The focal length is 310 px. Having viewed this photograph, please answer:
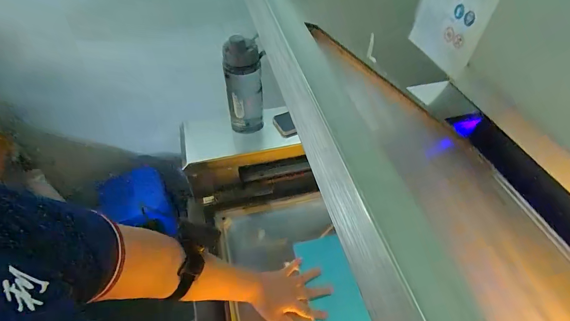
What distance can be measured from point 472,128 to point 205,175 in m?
0.792

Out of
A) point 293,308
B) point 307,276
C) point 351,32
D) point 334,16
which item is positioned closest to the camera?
point 293,308

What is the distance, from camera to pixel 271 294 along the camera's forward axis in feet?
2.034

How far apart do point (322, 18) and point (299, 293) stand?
2.313ft

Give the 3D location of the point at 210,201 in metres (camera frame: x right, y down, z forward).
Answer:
(-0.193, 0.106, 0.797)

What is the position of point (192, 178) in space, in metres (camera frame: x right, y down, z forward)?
(-0.233, 0.046, 0.772)

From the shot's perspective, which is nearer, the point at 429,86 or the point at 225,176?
the point at 225,176

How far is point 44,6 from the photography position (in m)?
0.681

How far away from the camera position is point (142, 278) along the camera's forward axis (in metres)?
0.409

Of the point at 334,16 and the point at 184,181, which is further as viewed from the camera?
the point at 334,16

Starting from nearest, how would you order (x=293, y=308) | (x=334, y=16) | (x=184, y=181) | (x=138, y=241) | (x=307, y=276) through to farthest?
(x=138, y=241) → (x=293, y=308) → (x=307, y=276) → (x=184, y=181) → (x=334, y=16)

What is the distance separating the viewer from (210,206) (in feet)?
2.615

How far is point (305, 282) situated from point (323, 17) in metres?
0.681

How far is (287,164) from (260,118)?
0.150 metres

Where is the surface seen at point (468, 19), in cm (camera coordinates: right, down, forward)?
(36.7, -28.3, 61.3)

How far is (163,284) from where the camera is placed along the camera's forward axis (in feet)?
1.386

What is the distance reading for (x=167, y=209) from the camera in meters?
0.771

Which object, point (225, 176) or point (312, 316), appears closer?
point (312, 316)

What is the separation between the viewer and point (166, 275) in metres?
0.422

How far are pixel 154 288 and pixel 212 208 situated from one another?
38.3 centimetres

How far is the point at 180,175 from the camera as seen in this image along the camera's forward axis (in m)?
0.765

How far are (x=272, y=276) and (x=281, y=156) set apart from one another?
0.295 meters

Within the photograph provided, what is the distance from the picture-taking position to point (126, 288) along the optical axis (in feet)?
1.321
